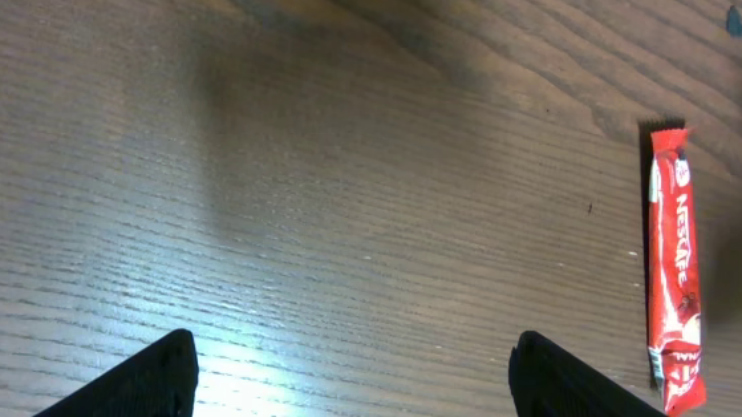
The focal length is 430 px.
<question>Please report the left/right offset of the red packet from the gripper.</question>
<answer>right: 17.1 cm</answer>
<question>how much further forward from fingertips to the red packet</question>
<answer>roughly 12.0 cm</answer>
